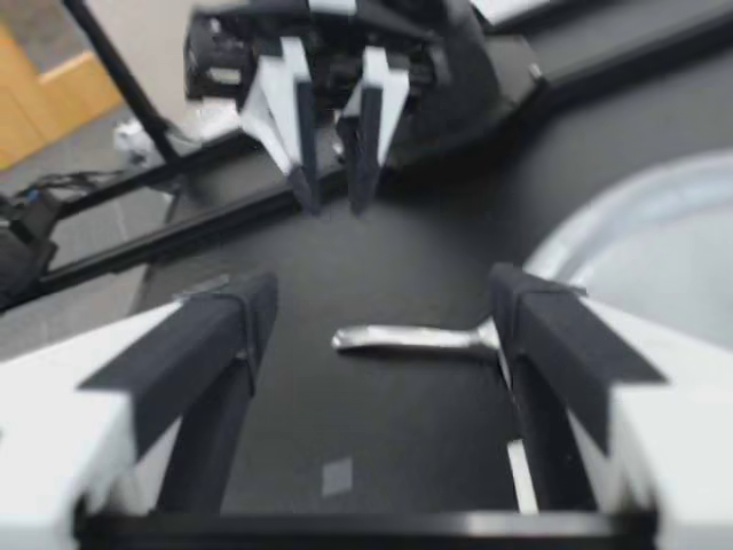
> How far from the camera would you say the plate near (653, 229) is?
47.6 cm
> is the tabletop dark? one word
Yes
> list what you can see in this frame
Two black-and-white gripper fingers, a shiny metal utensil, part of a round white dish, a dark tabletop, and another robot gripper at the top.
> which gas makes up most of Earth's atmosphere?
Nitrogen
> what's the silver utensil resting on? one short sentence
The silver utensil is resting on the black table.
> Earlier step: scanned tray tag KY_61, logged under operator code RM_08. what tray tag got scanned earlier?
KY_61
